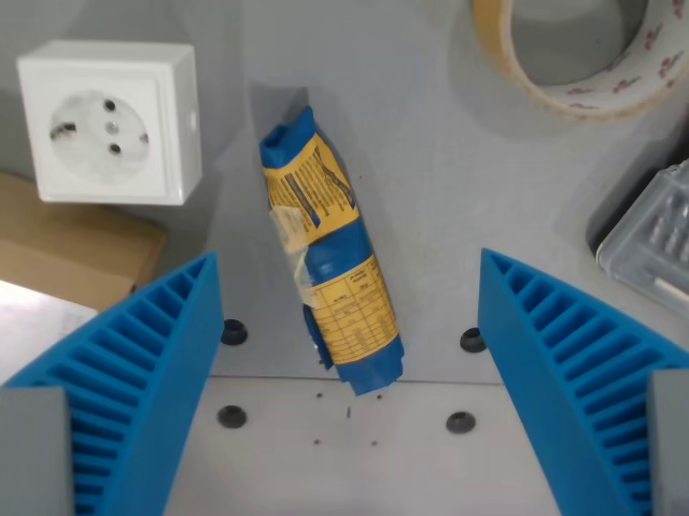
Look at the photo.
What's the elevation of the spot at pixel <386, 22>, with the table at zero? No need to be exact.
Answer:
It's 0 in up.
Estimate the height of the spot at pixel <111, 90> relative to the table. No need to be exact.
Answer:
Its height is 2 in.
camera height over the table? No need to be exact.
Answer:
The camera is at 12 in.
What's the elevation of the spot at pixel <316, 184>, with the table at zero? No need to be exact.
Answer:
It's 1 in up.
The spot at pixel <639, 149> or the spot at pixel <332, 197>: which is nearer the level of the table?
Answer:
It's the spot at pixel <639, 149>.
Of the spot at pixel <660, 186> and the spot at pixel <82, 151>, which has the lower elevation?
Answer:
It's the spot at pixel <660, 186>.
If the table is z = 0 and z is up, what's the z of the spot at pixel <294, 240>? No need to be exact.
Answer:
Its height is 1 in.
